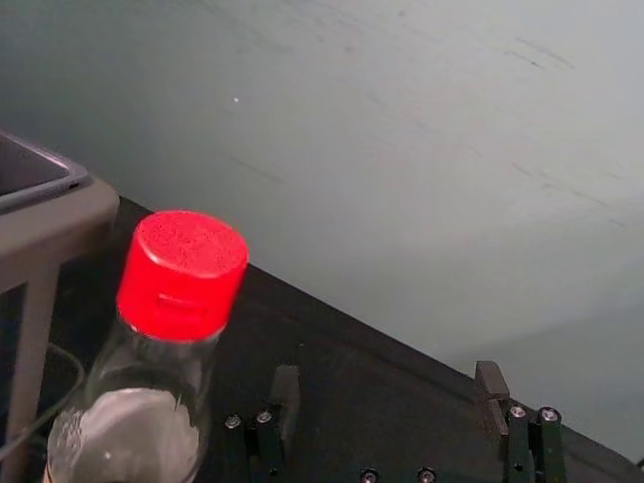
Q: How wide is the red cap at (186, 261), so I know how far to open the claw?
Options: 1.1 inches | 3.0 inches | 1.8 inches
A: 1.1 inches
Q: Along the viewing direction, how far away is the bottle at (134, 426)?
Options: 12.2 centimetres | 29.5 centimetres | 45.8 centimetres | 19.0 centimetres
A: 12.2 centimetres
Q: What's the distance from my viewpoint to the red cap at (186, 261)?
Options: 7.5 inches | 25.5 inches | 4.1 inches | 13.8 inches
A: 4.1 inches
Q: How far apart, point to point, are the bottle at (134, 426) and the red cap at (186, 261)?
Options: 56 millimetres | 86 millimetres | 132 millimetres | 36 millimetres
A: 56 millimetres
